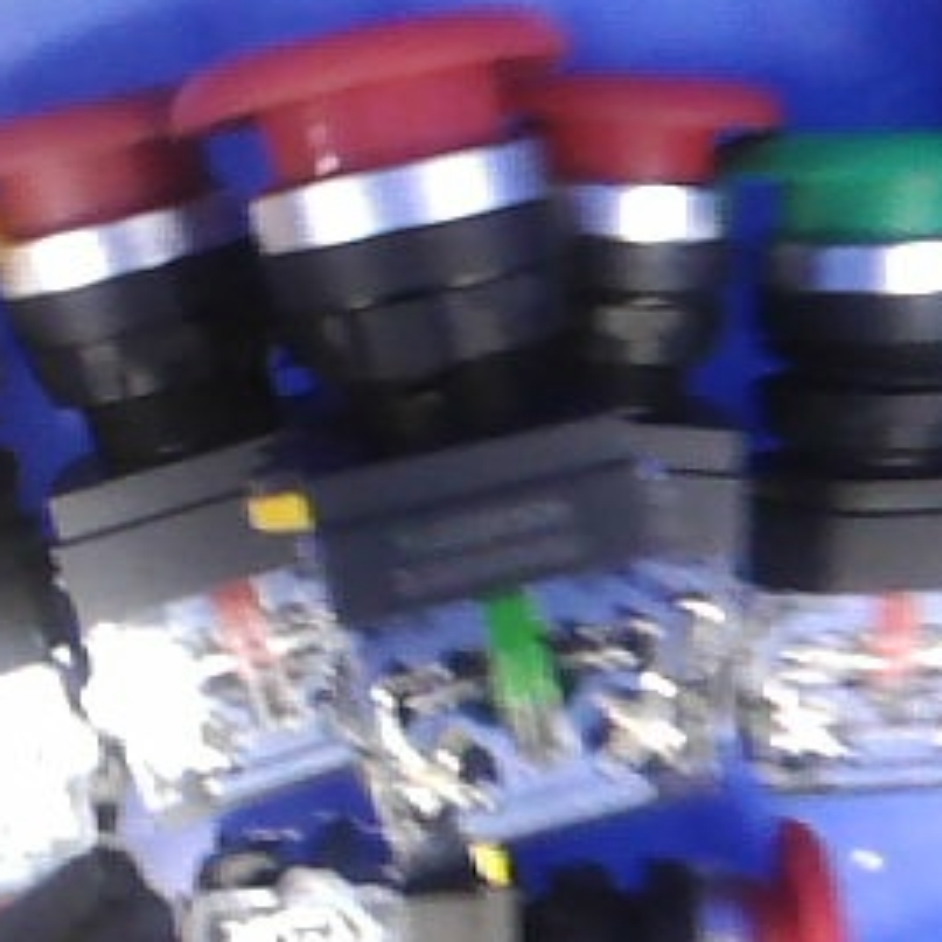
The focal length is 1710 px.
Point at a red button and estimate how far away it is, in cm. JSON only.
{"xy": [376, 96], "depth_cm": 15.6}
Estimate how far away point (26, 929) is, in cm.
9.6
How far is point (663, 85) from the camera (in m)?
0.18
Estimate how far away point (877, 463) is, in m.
0.20
